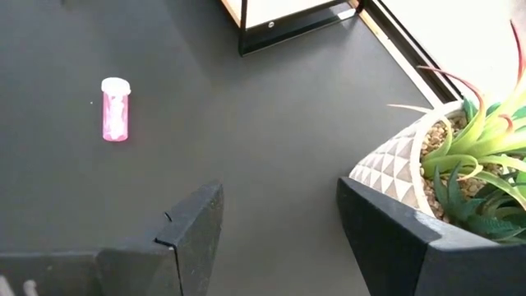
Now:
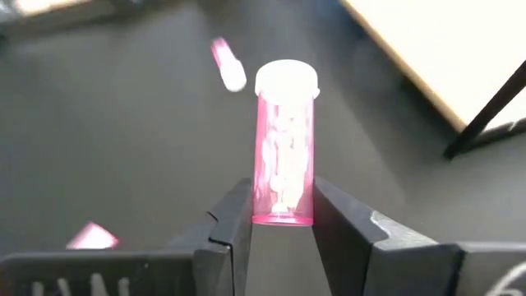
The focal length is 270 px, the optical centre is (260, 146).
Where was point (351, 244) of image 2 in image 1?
on the gripper
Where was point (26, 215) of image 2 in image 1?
out of view
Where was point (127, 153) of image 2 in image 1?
out of view
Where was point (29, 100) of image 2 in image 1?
out of view
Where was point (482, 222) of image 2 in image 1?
[258, 91]
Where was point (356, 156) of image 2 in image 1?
[178, 52]
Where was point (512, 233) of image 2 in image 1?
[273, 96]
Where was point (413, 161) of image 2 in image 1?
[220, 54]
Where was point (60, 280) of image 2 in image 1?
on the gripper
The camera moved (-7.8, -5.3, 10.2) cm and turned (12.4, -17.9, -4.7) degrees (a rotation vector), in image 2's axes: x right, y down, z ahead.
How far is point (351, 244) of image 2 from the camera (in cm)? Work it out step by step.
In image 1: it moves with the camera, so can't triangulate
Depth by eye ≈ 6.7 cm
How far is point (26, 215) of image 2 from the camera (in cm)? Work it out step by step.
In image 1: out of view, so can't triangulate
Depth by eye ≈ 26.4 cm
